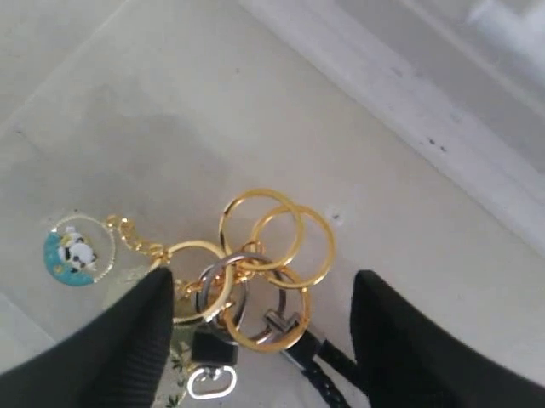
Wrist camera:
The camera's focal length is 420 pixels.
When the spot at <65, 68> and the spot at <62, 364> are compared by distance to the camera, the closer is the spot at <62, 364>.
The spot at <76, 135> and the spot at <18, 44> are 2 in apart.
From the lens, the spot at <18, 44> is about 7 in away.
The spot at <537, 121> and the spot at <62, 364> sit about 7 in from each other.
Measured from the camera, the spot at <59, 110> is 7 in away.
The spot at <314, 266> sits 7 in from the camera.
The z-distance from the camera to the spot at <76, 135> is 7 in.
